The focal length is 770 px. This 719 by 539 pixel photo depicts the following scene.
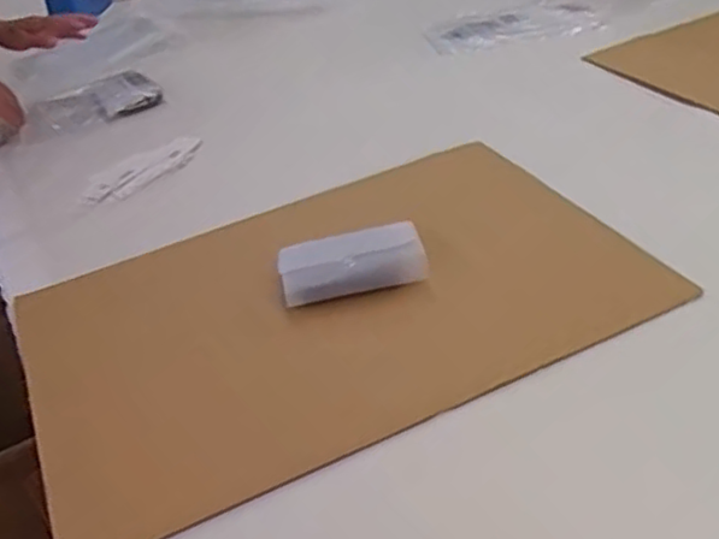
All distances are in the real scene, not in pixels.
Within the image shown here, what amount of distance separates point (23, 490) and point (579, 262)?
0.61 meters

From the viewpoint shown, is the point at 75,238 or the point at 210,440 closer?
the point at 210,440

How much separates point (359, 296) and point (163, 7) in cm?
100.3

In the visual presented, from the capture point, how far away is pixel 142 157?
102.4 cm

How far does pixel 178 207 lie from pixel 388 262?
1.226 ft

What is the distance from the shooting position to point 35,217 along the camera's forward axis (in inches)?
36.71

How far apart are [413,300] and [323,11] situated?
2.709ft

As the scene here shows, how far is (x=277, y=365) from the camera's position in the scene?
715 millimetres

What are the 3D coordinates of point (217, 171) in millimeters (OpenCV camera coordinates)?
(-189, -131, 1026)

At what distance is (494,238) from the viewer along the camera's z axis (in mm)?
717

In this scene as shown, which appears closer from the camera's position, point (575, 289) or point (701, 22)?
point (575, 289)

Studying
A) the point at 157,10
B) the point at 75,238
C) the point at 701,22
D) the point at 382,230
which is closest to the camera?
the point at 382,230

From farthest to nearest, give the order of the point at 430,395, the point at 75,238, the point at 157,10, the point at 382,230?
the point at 157,10, the point at 75,238, the point at 382,230, the point at 430,395

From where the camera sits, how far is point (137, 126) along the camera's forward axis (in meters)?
1.09

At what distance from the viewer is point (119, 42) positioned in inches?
55.00

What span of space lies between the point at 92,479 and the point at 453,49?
2.733ft

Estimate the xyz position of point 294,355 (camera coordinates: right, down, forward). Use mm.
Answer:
(-60, 80, 715)

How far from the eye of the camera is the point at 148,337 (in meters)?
0.76

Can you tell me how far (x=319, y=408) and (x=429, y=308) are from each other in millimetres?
135

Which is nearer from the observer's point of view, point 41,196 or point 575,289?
point 575,289

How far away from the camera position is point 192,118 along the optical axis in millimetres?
1099

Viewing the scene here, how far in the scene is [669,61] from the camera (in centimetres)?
110.8

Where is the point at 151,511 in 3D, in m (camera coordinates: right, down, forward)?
(-0.190, 0.222, 0.705)
